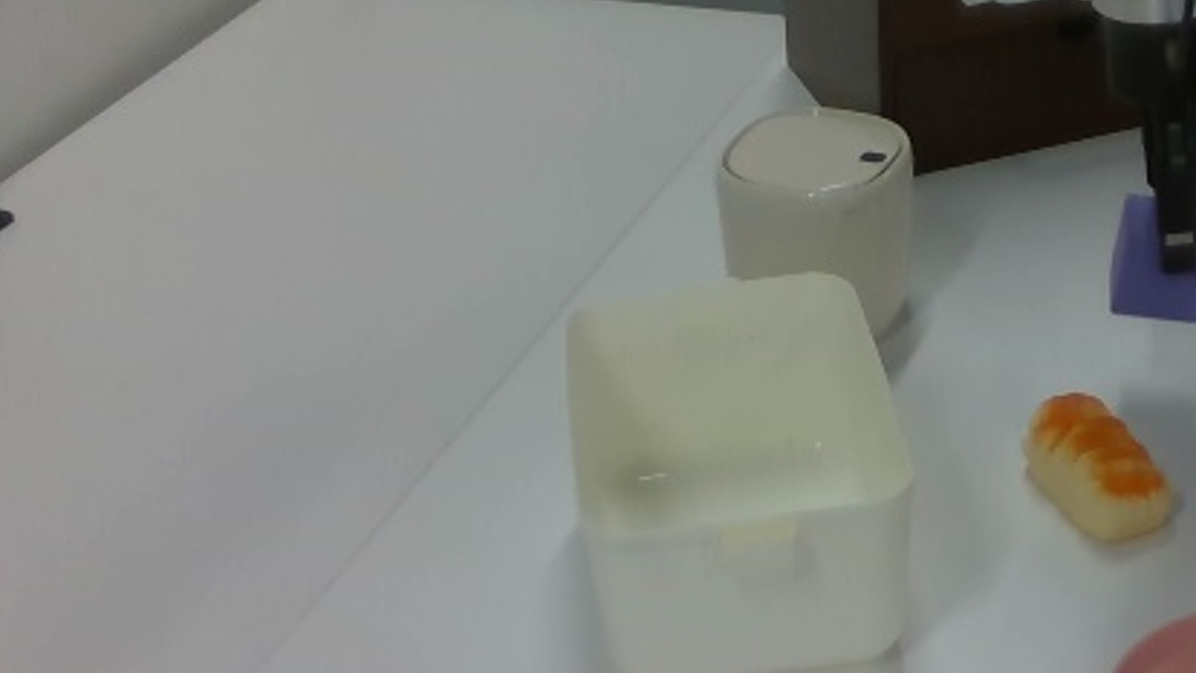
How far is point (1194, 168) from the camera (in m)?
1.045
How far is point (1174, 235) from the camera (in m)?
1.105
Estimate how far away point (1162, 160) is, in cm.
104.7
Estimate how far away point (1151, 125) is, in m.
1.085
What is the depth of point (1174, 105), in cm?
105.3
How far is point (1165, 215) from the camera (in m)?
1.074
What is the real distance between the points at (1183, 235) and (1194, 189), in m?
0.060
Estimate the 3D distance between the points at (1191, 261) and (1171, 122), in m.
0.099
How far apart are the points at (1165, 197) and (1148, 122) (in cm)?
5.4
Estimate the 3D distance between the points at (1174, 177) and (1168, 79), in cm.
5.8
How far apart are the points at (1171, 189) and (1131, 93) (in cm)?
6.3
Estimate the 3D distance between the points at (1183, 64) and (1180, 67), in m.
0.002
